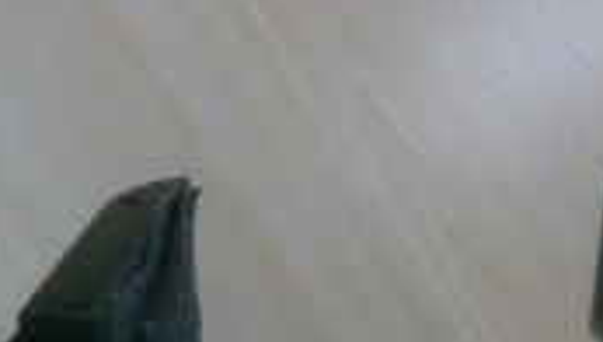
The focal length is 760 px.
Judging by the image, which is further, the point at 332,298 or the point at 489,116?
the point at 489,116

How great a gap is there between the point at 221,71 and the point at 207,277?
68mm

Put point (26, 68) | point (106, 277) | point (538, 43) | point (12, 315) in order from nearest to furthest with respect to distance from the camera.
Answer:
1. point (106, 277)
2. point (12, 315)
3. point (26, 68)
4. point (538, 43)

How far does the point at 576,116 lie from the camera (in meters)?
0.323

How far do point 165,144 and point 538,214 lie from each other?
0.147 m

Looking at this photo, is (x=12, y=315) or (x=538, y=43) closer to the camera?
(x=12, y=315)

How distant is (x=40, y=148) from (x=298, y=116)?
0.082 metres

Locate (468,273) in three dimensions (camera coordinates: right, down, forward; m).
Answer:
(0.057, 0.035, 0.253)

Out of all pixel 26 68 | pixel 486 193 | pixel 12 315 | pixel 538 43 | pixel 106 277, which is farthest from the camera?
pixel 538 43

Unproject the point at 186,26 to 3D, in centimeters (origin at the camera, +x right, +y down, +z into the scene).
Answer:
(-3.6, -4.5, 23.9)

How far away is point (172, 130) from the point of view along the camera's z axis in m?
0.220

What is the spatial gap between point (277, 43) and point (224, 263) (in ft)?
0.270

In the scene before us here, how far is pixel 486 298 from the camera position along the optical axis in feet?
0.830

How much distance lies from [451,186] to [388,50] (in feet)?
0.183

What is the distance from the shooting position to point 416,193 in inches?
10.12

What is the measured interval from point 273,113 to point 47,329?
17.5cm

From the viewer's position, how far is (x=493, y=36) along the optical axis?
31.7 cm

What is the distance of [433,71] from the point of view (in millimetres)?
289

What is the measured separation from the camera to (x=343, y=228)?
0.772ft

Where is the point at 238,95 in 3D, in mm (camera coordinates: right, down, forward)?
(-19, -23, 237)

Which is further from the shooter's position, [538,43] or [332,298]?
[538,43]

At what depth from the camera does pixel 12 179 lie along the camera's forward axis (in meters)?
0.191

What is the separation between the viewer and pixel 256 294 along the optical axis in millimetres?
211
